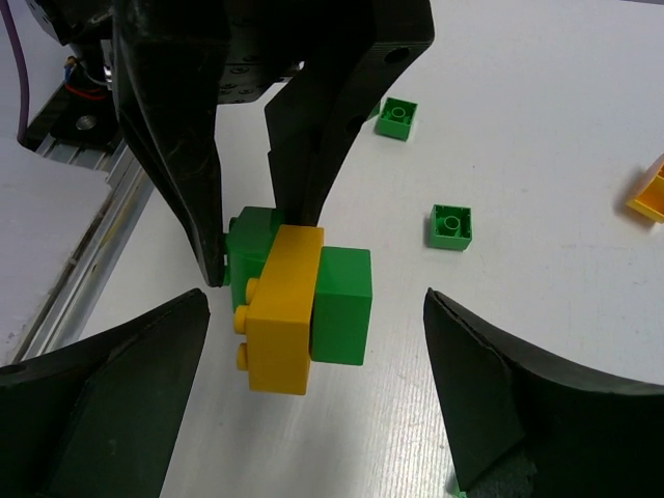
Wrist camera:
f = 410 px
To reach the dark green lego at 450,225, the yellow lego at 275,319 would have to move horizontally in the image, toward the right.
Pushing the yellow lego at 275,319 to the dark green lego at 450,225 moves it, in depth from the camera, farther
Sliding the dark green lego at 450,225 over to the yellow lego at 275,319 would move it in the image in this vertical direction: down.
